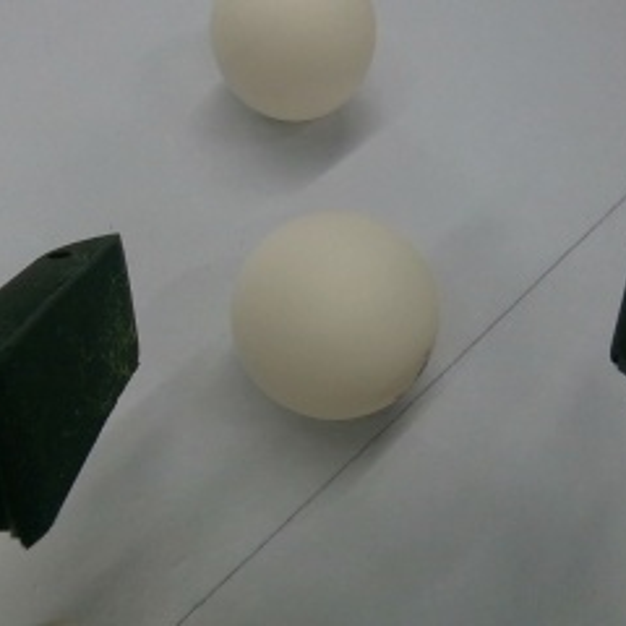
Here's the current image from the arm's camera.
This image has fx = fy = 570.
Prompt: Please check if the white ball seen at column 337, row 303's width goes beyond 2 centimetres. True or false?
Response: True.

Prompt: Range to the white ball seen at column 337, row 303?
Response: ~10 centimetres.

